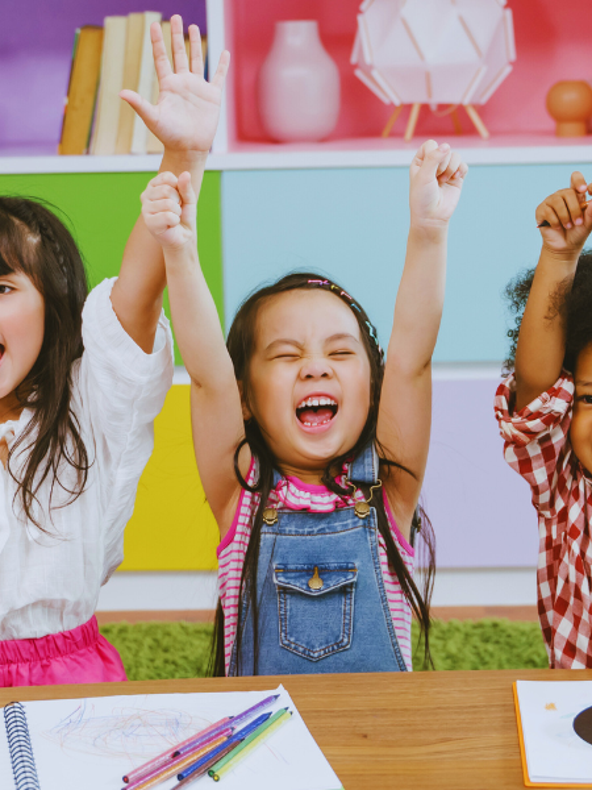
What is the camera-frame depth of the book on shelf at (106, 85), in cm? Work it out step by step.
Edge pixels: (116, 15), (102, 154)
Real size parallel to the image plane ≈ 26.9 cm
Size in the image = √((116 − 102)² + (154 − 15)²) = 140 px
Focal length ≈ 1250 px
Depth = focal length × real size ÷ size in the image = 1250 × 26.9 ÷ 140 = 240.2 cm
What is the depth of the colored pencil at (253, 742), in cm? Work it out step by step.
Edge pixels: (211, 778), (289, 708)
Real size parallel to the image plane ≈ 7.6 cm
Size in the image = √((289 − 211)² + (778 − 708)²) = 105 px
Depth = focal length × real size ÷ size in the image = 1250 × 7.6 ÷ 105 = 90.5 cm
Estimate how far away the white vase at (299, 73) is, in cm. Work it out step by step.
Edge pixels: (299, 20), (299, 142)
Real size parallel to the image plane ≈ 24.5 cm
Size in the image = 142 − 20 = 122 px
Depth = focal length × real size ÷ size in the image = 1250 × 24.5 ÷ 122 = 251.0 cm
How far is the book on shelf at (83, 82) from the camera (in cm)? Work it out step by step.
Edge pixels: (92, 24), (72, 154)
Real size parallel to the image plane ≈ 25.5 cm
Size in the image = √((92 − 72)² + (154 − 24)²) = 132 px
Depth = focal length × real size ÷ size in the image = 1250 × 25.5 ÷ 132 = 241.5 cm
